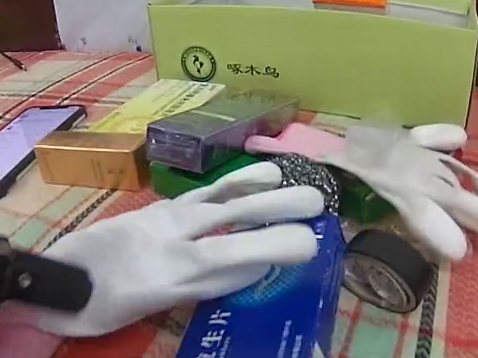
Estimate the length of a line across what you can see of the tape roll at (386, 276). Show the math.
Real span: about 3.5 cm
Edges: (369, 303), (402, 238)
Span in the image = sqrt((402 - 369)^2 + (303 - 238)^2) = 73 px
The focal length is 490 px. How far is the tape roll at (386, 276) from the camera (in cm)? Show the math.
Distance = focal length * real span / span in the image = 490 * 3.5 / 73 = 23.5 cm
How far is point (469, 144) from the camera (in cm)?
35.1
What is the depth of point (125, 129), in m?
0.340
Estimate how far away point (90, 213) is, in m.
0.293
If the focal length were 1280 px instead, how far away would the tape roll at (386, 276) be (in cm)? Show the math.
Distance = focal length * real span / span in the image = 1280 * 3.5 / 73 = 61.4 cm
